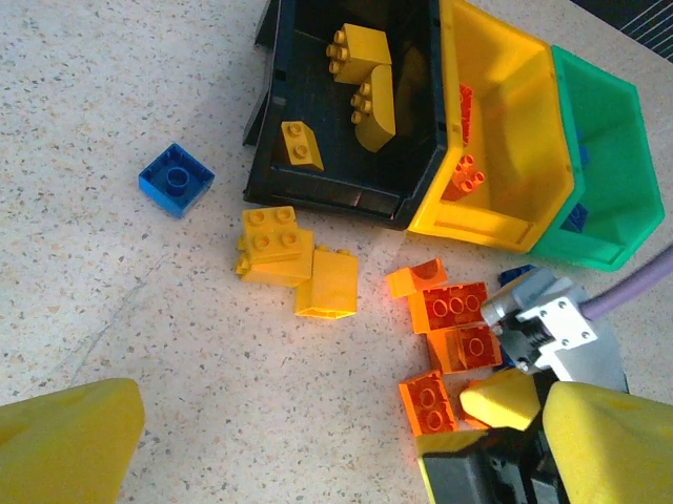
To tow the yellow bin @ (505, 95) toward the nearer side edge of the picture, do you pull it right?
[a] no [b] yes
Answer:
b
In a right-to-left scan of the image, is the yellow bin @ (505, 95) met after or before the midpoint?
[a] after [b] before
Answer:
b
